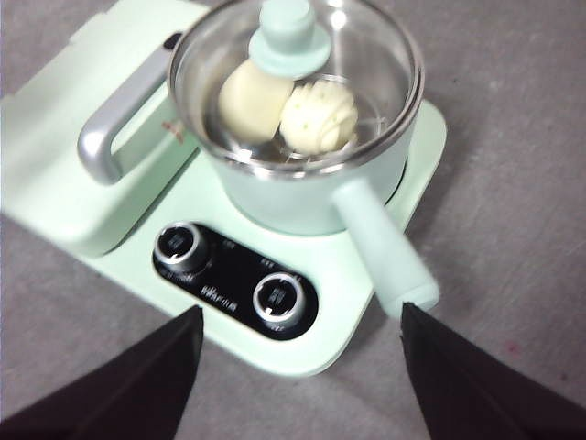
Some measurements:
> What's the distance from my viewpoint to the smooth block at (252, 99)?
about 0.288 meters
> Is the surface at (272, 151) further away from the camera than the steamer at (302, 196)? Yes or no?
yes
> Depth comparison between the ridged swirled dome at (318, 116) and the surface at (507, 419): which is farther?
the ridged swirled dome at (318, 116)
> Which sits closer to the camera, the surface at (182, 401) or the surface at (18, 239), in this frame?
the surface at (182, 401)
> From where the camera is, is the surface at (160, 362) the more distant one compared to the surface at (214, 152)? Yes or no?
no
